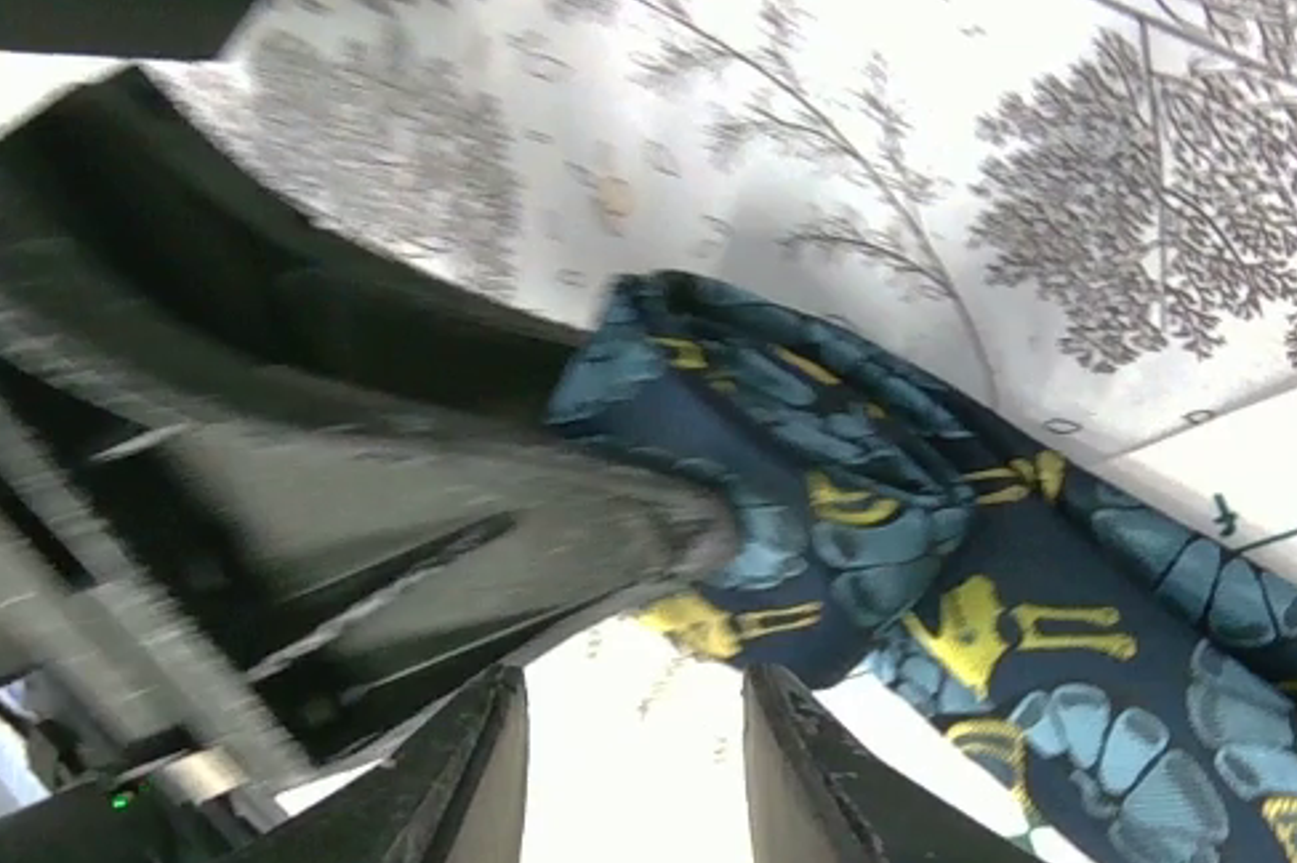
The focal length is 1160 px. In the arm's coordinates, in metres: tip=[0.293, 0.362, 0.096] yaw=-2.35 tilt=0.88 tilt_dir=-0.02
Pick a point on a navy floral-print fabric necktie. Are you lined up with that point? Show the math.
Navy floral-print fabric necktie: pixel (1205, 723)
Going straight down, the gripper lands at: (819, 602)
Offset right in the picture ≈ 0.052 m
Offset up in the picture ≈ -0.014 m
Picture right, in the arm's axes = (cos(yaw), sin(yaw)) = (cos(-2.35), sin(-2.35)) = (-0.703, -0.711)
Picture up, in the arm's axes = (-sin(yaw), cos(yaw)) = (0.711, -0.703)
Move = offset right × picture right + offset up × picture up = 0.052 × (-0.703, -0.711) + (-0.014) × (0.711, -0.703) = (-0.047, -0.027) m
Target = tip + move = (0.293, 0.362) + (-0.047, -0.027) = (0.246, 0.335) m
Length of the move = √((-0.047)² + (-0.027)²) = 0.054 m
Lined up (within 0.02 m)? 0.054 ≥ 0.02, so no
